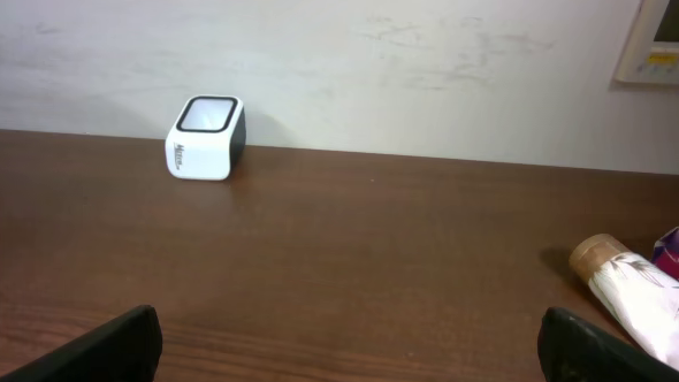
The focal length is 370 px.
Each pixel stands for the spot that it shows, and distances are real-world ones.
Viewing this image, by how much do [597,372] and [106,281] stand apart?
0.392 m

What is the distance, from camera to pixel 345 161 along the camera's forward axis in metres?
0.601

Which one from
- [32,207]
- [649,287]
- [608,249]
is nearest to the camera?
[649,287]

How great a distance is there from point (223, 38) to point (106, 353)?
58.1 centimetres

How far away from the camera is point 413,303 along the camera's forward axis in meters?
0.337

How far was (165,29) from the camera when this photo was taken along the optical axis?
1.897 ft

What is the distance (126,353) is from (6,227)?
0.476m

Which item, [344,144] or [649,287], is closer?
[649,287]

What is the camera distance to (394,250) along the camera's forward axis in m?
0.404

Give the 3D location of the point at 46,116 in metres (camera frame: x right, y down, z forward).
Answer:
(-0.530, -0.134, 0.677)

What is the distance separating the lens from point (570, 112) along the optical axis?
0.566 metres

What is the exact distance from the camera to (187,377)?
269 millimetres

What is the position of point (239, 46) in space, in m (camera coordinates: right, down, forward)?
(-0.153, -0.223, 0.577)

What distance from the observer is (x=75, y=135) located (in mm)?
674

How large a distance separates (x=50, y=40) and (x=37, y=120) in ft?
0.521

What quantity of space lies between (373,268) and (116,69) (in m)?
0.546

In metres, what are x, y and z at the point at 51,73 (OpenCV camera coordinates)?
(-0.489, -0.200, 0.634)

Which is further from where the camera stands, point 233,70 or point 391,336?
point 233,70

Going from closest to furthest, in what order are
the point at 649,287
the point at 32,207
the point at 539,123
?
the point at 649,287, the point at 32,207, the point at 539,123

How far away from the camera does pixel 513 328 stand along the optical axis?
0.314m

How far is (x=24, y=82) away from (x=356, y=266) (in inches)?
26.65

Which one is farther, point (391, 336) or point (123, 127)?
point (123, 127)

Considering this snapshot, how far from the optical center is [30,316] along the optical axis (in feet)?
1.028
